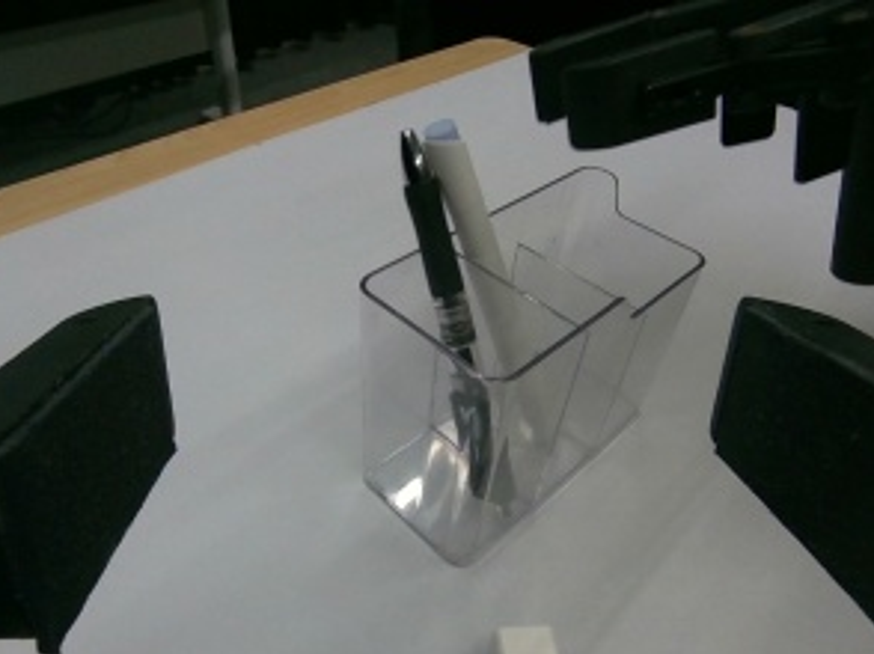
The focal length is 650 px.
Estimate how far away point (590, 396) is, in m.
0.227
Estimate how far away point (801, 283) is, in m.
0.381
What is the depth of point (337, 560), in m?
0.244
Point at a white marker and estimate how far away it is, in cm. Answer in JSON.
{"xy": [480, 274], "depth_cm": 22.0}
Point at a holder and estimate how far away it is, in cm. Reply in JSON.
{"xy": [542, 373], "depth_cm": 18.3}
